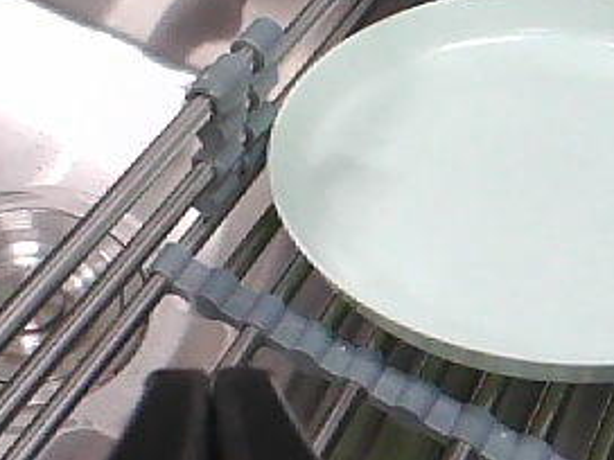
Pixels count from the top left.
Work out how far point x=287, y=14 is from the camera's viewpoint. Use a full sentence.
The range from the camera to point x=287, y=14 is 51.0 centimetres.
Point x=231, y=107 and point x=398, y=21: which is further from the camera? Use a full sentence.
Between point x=398, y=21 and point x=231, y=107, the one that lies farther from the camera is point x=398, y=21.
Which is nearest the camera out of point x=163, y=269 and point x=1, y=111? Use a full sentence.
Between point x=163, y=269 and point x=1, y=111, the one that comes first in depth is point x=163, y=269.
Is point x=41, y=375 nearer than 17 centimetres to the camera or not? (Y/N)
N
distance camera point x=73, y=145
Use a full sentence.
From the viewpoint of this photo, point x=73, y=145 is 53.4 centimetres away.
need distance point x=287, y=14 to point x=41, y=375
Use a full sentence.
Point x=41, y=375 lies at a distance from point x=287, y=14 of about 28.9 centimetres.
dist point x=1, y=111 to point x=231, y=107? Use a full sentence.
From point x=1, y=111 to point x=231, y=107 it is 25.5 centimetres.
